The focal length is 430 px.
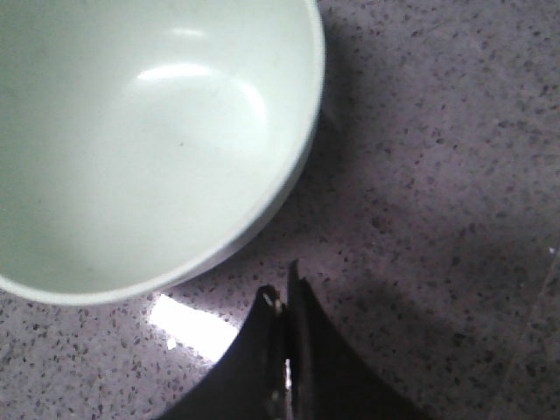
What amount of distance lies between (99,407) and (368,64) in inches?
6.69

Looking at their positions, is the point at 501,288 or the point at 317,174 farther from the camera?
the point at 317,174

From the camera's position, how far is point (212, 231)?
0.541 feet

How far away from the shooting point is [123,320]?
0.559 ft

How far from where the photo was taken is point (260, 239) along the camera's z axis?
0.168m

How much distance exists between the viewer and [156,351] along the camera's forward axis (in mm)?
164

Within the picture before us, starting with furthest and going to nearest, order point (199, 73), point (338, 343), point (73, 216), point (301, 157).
point (199, 73)
point (73, 216)
point (301, 157)
point (338, 343)

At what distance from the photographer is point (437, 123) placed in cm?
16.5

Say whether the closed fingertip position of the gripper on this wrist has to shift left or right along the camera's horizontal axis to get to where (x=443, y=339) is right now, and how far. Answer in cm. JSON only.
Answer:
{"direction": "right", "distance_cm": 5.2}

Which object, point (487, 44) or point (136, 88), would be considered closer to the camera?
point (487, 44)

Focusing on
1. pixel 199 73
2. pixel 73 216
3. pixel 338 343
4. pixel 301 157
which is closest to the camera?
pixel 338 343

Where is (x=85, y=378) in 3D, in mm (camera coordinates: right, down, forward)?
(-74, 69, 167)

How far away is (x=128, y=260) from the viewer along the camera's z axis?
0.513ft

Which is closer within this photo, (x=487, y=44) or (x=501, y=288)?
(x=501, y=288)

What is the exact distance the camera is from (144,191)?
178 millimetres

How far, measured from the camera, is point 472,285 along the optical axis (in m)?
0.146

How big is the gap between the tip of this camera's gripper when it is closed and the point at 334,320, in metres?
0.042

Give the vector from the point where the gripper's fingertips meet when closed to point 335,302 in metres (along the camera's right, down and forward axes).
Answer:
(0.018, 0.005, 0.038)

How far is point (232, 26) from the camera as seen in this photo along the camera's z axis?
0.171 metres

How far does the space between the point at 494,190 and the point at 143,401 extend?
14.8 cm

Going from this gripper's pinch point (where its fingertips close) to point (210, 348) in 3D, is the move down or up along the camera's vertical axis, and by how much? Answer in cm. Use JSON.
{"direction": "down", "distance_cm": 2.3}

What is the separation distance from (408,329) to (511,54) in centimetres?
11.1

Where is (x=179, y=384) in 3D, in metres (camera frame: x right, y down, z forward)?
(-0.036, 0.067, 0.158)

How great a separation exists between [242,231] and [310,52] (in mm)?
58

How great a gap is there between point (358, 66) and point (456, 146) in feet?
0.170

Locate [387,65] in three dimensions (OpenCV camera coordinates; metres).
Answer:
(0.045, -0.055, 0.176)

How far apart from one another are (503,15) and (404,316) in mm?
124
